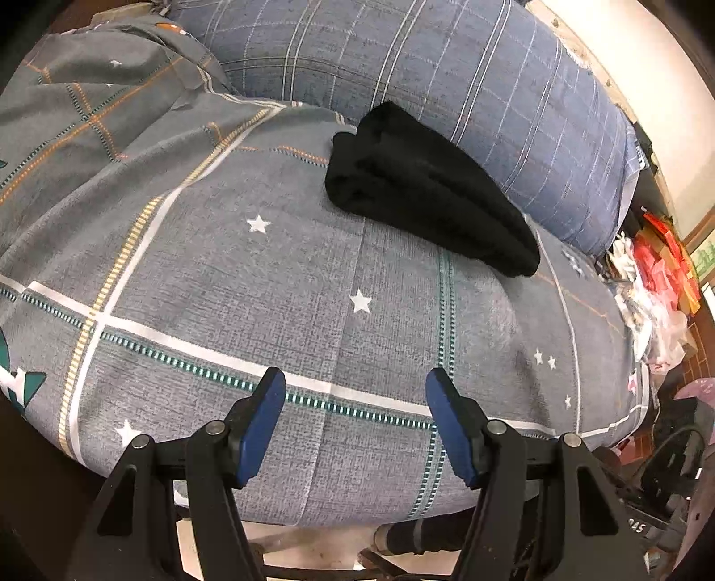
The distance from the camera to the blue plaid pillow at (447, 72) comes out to 33.5 cm.
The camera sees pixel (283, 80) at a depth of 33.3 cm.
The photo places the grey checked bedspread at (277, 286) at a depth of 16.6 cm.
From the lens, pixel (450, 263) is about 23.7 cm away.
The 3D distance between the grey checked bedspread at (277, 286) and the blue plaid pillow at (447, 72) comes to 46.9 cm.
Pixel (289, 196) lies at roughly 20.6 cm from the camera.
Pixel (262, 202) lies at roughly 19.3 cm from the camera.
